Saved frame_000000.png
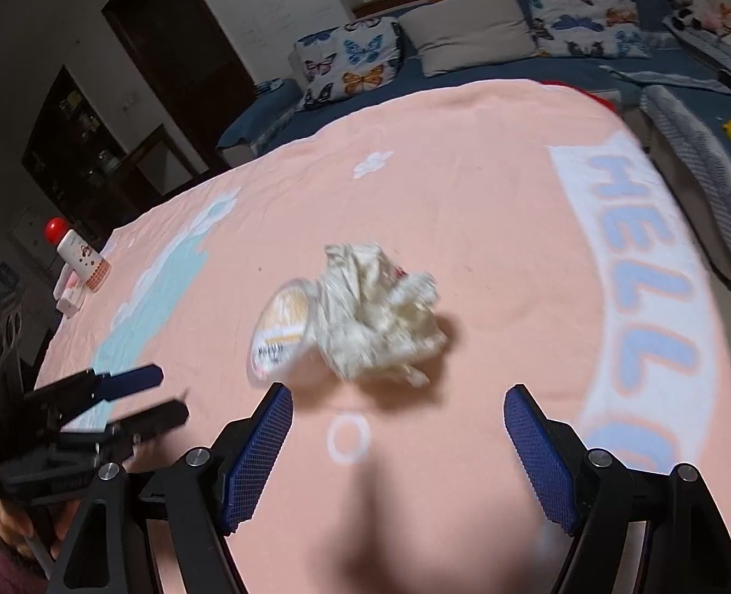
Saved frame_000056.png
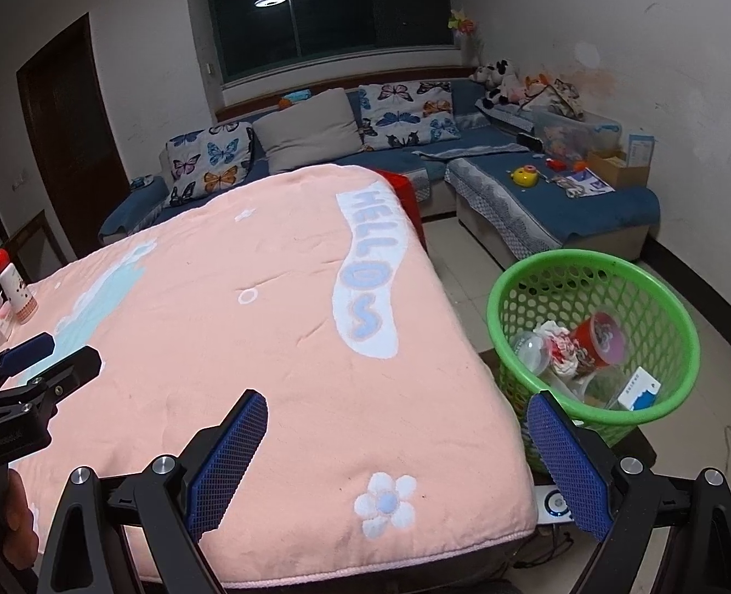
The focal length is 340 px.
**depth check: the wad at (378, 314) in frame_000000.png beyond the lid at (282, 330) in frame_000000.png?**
no

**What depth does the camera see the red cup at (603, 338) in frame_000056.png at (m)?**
around 0.376m

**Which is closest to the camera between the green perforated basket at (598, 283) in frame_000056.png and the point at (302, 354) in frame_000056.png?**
the point at (302, 354) in frame_000056.png

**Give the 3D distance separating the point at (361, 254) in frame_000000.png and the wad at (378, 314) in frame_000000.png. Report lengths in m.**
around 0.045m

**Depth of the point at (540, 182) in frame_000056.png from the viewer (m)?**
around 1.199m

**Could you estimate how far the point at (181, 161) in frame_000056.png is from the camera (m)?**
around 1.737m

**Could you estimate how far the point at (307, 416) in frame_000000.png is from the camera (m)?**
around 0.191m

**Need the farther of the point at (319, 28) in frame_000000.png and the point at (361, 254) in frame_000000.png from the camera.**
the point at (319, 28) in frame_000000.png

